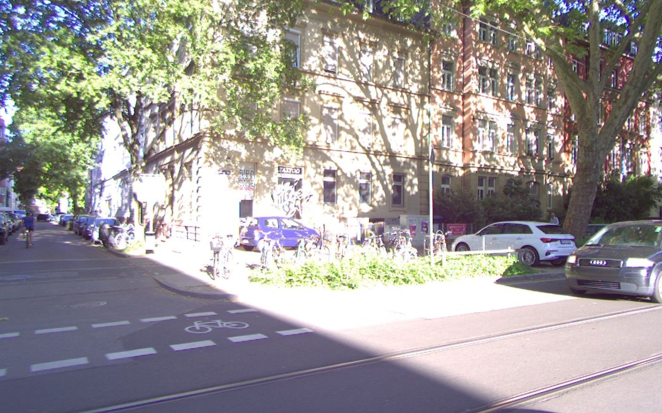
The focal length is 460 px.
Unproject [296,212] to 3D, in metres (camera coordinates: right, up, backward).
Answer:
(-1.98, -0.31, -26.10)

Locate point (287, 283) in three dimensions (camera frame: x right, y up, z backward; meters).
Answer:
(-0.99, -1.70, -10.39)

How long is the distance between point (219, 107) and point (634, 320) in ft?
49.0

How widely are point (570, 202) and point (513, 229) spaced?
3552 millimetres

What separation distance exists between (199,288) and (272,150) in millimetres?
13774

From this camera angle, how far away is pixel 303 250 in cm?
1258

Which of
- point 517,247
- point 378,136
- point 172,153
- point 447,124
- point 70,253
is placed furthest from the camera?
point 447,124

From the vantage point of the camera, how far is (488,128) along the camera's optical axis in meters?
31.5

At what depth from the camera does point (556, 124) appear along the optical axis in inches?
1446

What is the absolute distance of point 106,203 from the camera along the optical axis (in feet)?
161

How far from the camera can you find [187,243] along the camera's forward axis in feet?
72.8

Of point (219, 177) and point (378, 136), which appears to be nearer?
point (219, 177)

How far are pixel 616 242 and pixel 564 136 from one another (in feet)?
102

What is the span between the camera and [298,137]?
19.3 metres

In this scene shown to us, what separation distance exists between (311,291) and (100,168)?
51.5m

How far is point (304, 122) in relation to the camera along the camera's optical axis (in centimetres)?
2413

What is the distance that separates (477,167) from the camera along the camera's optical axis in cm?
3048

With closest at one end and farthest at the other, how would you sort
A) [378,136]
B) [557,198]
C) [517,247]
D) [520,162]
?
[517,247]
[378,136]
[520,162]
[557,198]

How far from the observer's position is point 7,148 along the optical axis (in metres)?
39.5

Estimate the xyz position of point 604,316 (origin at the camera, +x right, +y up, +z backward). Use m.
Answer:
(4.15, -1.61, -7.13)

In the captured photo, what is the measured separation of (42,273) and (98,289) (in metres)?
2.80

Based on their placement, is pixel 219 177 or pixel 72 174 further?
pixel 72 174

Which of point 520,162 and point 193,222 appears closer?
point 193,222
